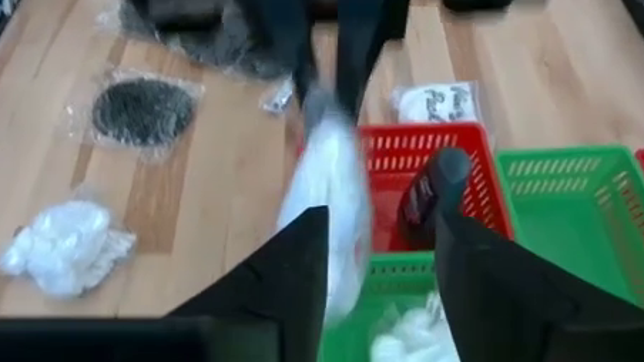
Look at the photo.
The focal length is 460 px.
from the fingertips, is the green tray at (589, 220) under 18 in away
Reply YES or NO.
YES

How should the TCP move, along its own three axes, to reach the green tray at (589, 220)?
right: 8.0 in; down: 5.6 in; forward: 9.7 in

